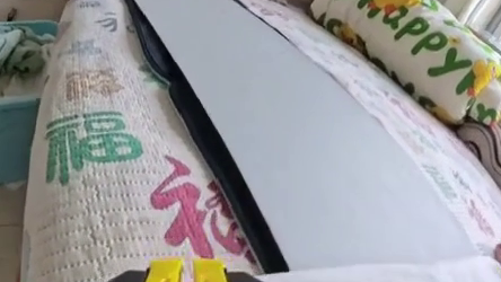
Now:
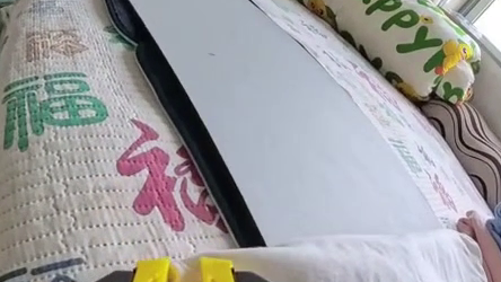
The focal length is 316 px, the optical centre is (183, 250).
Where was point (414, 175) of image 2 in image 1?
[449, 201]
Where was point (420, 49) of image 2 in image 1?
[451, 71]
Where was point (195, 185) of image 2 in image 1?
[225, 218]
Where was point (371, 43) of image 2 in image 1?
[403, 68]
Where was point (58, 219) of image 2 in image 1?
[94, 248]
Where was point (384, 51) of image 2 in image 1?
[415, 76]
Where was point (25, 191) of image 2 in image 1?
[65, 222]
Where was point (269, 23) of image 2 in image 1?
[299, 55]
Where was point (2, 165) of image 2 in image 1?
[44, 197]
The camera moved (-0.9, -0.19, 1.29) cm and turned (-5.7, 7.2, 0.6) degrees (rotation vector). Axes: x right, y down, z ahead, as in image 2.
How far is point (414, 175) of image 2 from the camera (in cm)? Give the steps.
In image 1: (449, 201)
Lens distortion: too large to triangulate
Depth by eye: about 56.8 cm
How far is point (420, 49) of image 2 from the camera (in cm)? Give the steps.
In image 1: (451, 71)
Lens distortion: too large to triangulate
Depth by eye: about 100.2 cm
